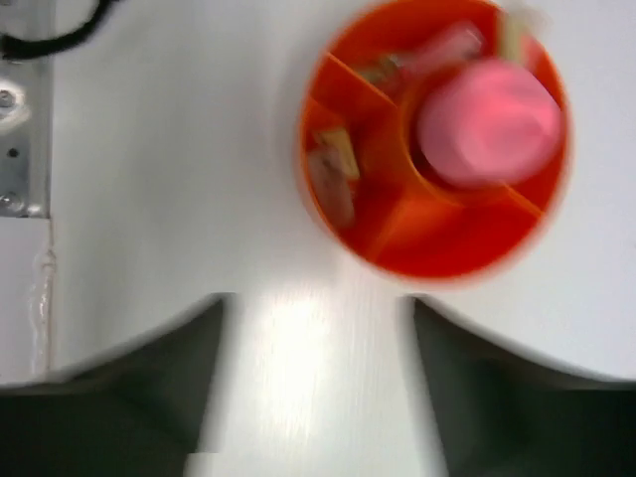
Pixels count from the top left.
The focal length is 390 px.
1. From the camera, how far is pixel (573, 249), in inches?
12.8 inches
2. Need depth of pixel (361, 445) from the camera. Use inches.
12.1 inches
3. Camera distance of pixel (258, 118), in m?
0.271 metres
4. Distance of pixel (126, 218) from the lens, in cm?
26.2 centimetres
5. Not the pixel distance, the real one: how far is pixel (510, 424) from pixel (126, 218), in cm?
25.6 centimetres
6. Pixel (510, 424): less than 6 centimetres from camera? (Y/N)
N
